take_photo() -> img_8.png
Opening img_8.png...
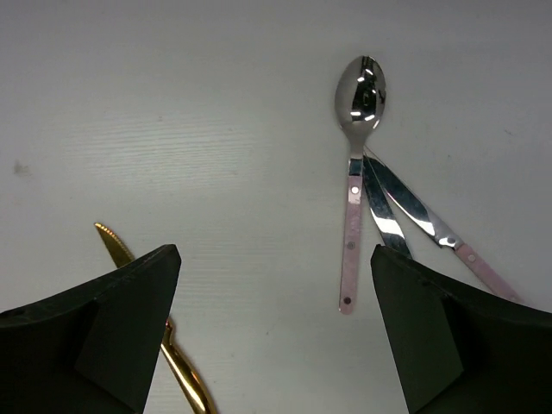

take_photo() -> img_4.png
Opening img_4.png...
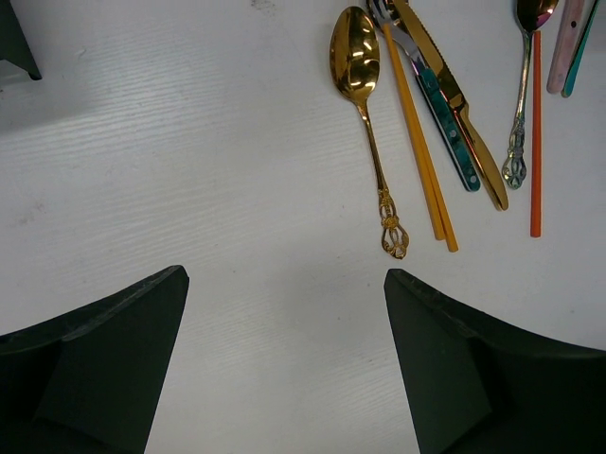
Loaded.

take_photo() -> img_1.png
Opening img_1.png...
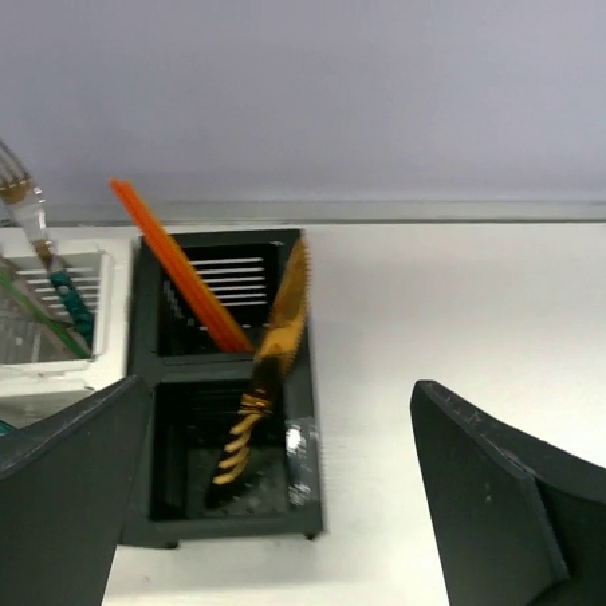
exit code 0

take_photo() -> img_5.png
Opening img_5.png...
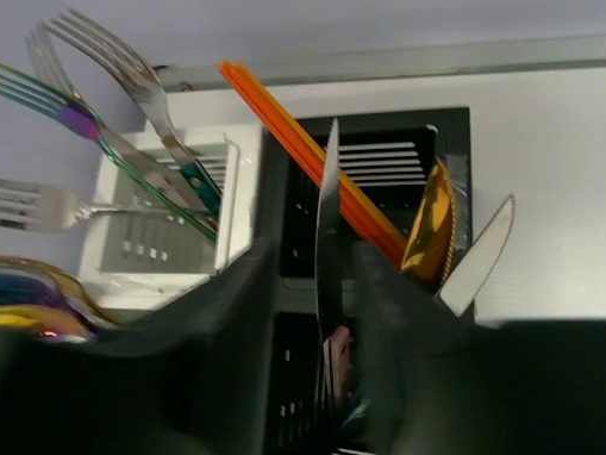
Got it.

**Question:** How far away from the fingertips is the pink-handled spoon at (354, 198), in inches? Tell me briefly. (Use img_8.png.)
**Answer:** 6.2 inches.

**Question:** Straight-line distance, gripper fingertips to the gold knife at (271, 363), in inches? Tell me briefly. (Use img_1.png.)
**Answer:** The gold knife at (271, 363) is 5.4 inches away.

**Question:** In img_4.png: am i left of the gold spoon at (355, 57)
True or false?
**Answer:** true

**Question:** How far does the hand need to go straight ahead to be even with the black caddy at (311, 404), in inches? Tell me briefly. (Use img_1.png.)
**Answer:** Looks like 2.9 inches.

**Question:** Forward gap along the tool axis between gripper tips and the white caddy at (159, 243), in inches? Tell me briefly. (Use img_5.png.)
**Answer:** 3.2 inches along the approach axis.

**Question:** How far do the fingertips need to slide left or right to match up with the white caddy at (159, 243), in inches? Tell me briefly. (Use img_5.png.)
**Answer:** Estimate: 4.1 inches to the left.

